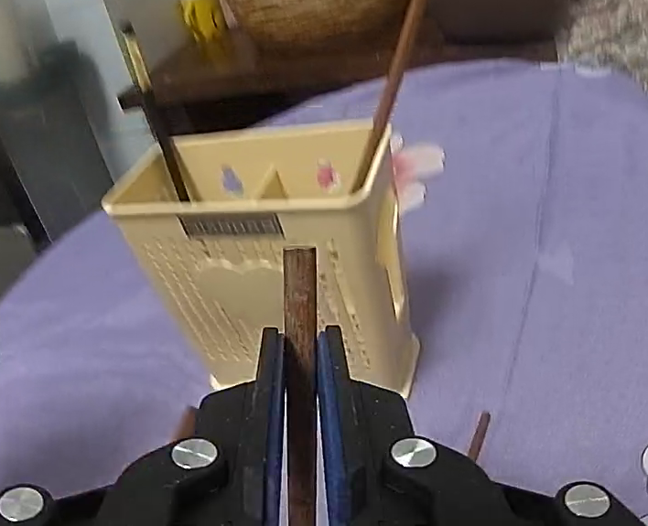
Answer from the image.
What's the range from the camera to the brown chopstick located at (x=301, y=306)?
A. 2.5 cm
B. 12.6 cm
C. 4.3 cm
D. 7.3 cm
B.
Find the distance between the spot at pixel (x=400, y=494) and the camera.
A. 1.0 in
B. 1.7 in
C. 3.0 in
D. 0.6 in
C.
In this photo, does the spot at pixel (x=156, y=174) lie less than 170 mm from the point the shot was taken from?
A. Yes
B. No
B.
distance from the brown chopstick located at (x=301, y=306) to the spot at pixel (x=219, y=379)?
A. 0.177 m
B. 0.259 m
B.
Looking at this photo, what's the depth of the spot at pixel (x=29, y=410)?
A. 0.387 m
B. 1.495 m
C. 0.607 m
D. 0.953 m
A.
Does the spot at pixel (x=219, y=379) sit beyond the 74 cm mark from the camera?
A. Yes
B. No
B.
